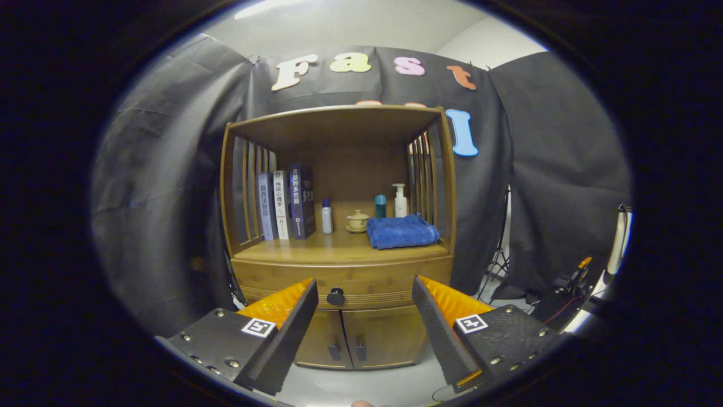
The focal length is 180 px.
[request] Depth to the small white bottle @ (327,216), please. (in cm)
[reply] Its depth is about 67.4 centimeters.
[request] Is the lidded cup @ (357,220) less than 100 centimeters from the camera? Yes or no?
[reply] Yes.
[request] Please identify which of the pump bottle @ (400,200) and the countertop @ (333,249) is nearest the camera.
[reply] That's the countertop.
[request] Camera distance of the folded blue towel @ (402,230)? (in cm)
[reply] About 46.5 centimeters from the camera.
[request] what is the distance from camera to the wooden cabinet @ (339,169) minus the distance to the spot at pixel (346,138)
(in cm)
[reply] 14.7 centimeters behind.
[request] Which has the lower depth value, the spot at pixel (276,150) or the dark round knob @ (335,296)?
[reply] The dark round knob @ (335,296) is in front.
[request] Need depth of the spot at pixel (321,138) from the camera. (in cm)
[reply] Its depth is about 59.5 centimeters.
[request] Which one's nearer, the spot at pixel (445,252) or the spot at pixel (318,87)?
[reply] Closer: the spot at pixel (445,252)
